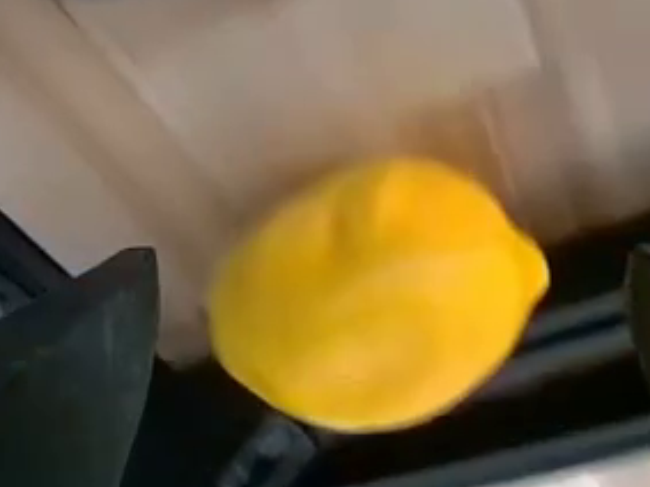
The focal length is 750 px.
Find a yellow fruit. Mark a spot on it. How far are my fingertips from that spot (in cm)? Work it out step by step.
Where the fingertips would meet: at (408, 281), depth: about 10.9 cm
Yellow fruit: at (380, 295), depth: about 15.1 cm
Forward = object depth - fingertip depth = 15.1 - 10.9 = 4.2 cm
Right of the fingertips: about -0.2 cm
Down from the fingertips: about 1.0 cm
Straight-line distance = sqrt(forward^2 + right^2 + down^2) = sqrt(4.2^2 + (-0.2)^2 + 1.0^2) = 4.3 cm
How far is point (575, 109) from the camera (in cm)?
16.3
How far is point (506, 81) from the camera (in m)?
0.16
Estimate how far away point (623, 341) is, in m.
0.19
